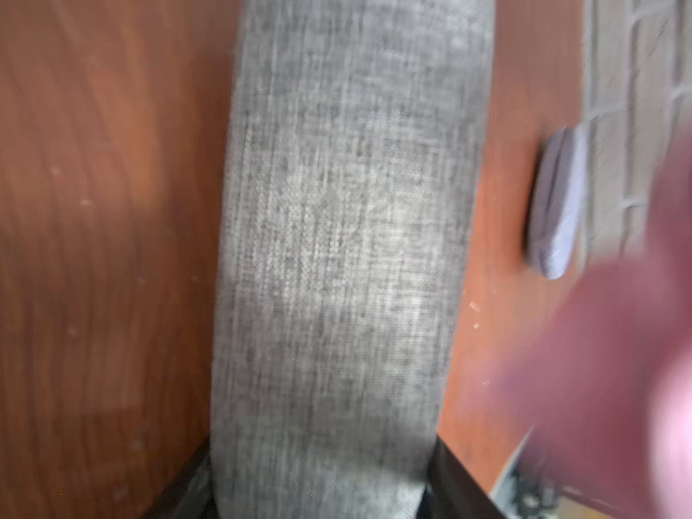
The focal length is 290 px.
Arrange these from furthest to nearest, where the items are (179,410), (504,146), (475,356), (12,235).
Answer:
(504,146) → (475,356) → (179,410) → (12,235)

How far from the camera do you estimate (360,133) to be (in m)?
0.067

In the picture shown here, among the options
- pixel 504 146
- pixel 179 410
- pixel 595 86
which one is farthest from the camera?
pixel 595 86

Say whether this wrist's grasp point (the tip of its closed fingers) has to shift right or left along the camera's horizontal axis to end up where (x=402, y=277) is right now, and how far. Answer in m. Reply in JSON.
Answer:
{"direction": "right", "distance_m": 0.021}

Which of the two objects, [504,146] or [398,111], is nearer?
[398,111]

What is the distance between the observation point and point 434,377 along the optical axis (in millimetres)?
81

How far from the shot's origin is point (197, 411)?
0.085 m

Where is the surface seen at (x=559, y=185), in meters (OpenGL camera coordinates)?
(0.209, 0.068, -0.306)

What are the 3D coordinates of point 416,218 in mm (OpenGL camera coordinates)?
(17, 9, -72)

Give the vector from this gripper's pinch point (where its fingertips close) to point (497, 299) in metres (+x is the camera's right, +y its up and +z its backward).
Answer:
(0.138, 0.019, -0.170)

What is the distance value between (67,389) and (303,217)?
0.068 meters

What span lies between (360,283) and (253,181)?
0.034 m

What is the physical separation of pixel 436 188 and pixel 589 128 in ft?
2.116

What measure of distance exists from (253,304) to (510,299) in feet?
0.914

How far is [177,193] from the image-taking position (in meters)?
0.080

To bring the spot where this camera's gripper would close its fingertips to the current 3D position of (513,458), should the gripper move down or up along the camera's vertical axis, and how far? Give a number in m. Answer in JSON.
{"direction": "down", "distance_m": 0.139}

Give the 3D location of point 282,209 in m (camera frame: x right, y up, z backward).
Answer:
(-0.015, 0.011, -0.068)

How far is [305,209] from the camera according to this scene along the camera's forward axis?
6.8cm

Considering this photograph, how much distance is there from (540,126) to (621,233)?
360 millimetres

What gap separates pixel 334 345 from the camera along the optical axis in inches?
2.88

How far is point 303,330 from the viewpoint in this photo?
2.83 inches

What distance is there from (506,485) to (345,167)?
0.360 meters

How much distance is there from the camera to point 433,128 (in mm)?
71

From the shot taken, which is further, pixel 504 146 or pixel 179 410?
pixel 504 146

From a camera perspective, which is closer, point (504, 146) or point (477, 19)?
point (477, 19)

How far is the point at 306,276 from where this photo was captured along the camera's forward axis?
7.0 cm

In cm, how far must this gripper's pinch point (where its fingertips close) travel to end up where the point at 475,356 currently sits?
17.9
